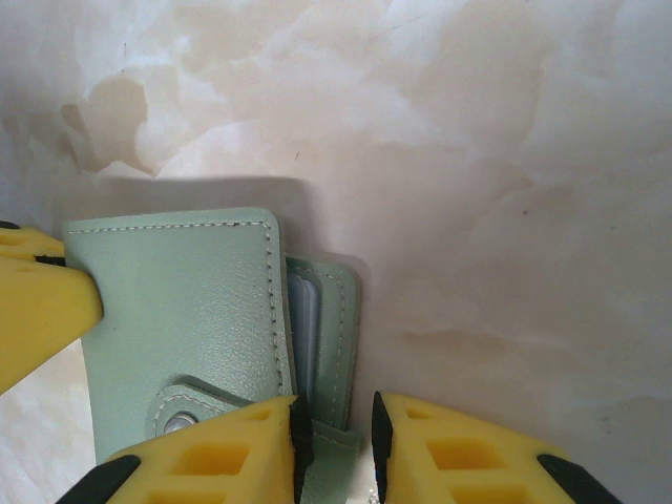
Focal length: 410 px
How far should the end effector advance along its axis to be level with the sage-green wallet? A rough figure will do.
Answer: approximately 2 centimeters
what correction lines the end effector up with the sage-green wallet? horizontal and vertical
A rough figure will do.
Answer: left: 4 centimeters, then up: 1 centimeter
